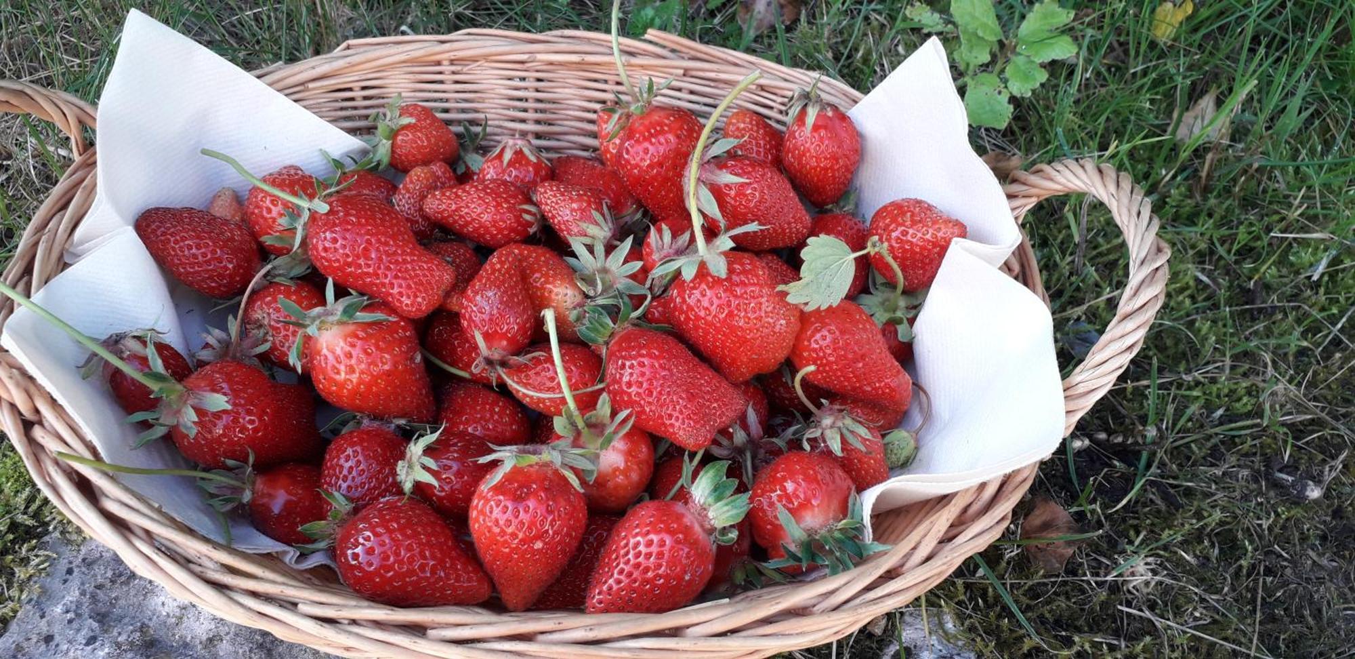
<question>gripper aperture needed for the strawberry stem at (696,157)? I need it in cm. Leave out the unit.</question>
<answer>0.2</answer>
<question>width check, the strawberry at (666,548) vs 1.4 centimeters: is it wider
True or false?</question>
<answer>true</answer>
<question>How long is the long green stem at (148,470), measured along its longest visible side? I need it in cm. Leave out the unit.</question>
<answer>4.7</answer>
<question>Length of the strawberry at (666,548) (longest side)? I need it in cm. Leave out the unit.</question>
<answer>5.1</answer>
